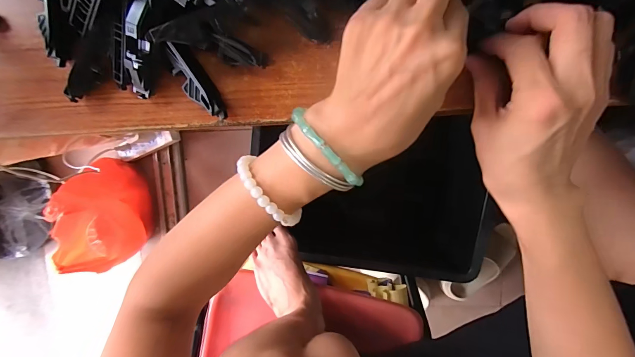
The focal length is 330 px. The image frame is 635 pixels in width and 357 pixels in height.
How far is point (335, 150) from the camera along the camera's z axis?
20.0cm

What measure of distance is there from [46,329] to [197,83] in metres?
1.26

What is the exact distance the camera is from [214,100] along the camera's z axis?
0.25 meters

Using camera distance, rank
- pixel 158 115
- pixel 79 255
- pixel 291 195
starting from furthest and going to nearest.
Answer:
1. pixel 79 255
2. pixel 158 115
3. pixel 291 195

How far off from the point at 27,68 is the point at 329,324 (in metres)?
0.47

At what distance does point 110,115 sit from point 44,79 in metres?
0.07

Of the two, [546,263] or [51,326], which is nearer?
[546,263]

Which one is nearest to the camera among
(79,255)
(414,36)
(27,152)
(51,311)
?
(414,36)

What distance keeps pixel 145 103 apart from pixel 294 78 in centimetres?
12.5

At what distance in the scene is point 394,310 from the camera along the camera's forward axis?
0.50 metres

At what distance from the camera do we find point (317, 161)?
0.20 metres

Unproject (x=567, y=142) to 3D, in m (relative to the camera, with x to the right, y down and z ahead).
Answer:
(0.149, -0.022, 0.202)

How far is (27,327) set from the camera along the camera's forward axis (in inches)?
38.93

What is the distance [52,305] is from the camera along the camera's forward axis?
1.00 meters

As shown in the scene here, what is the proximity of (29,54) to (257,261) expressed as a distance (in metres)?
0.36

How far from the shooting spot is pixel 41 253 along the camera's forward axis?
2.978ft

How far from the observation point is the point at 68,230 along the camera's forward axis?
0.73 metres

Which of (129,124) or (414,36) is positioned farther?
(129,124)

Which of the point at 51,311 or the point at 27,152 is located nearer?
the point at 27,152

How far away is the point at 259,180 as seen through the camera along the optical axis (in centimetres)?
21.6

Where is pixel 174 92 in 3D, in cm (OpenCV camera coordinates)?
(-11.7, -7.0, 26.5)

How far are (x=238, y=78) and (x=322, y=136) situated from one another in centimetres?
10.7

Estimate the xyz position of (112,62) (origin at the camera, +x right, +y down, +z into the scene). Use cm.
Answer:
(-16.1, -9.1, 25.3)
